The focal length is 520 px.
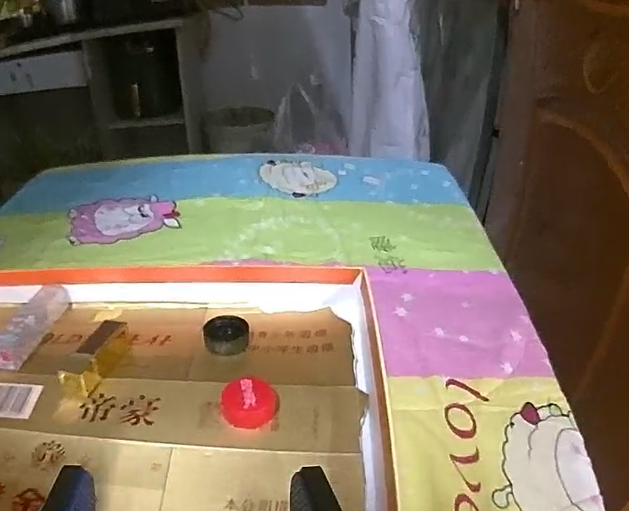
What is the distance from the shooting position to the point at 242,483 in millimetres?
242

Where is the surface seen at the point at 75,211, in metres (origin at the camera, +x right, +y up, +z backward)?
(-0.254, 0.054, -0.517)

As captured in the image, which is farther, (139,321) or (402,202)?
(402,202)

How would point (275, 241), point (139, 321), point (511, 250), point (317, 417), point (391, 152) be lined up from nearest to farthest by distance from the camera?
1. point (317, 417)
2. point (139, 321)
3. point (275, 241)
4. point (511, 250)
5. point (391, 152)

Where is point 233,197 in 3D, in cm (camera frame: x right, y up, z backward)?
(-8.2, 6.1, -53.1)

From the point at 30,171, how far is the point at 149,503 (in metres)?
2.016

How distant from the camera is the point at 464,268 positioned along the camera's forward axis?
44.0 cm

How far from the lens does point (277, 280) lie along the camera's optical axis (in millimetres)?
361

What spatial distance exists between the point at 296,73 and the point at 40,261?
6.129ft

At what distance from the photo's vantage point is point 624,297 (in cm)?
61.7

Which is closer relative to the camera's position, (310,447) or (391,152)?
(310,447)

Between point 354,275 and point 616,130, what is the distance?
0.536 metres

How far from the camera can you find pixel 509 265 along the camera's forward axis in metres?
1.099

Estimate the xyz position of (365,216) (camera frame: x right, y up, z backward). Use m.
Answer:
(0.051, 0.039, -0.511)

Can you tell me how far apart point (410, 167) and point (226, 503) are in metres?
0.496

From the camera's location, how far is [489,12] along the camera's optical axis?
4.597ft

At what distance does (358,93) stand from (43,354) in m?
1.402

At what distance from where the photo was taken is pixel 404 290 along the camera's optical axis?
1.331ft

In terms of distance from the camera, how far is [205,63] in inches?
80.78

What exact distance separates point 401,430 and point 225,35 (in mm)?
2036

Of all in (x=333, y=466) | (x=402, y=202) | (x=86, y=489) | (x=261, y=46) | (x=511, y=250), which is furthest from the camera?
(x=261, y=46)

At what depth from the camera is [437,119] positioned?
167.6cm
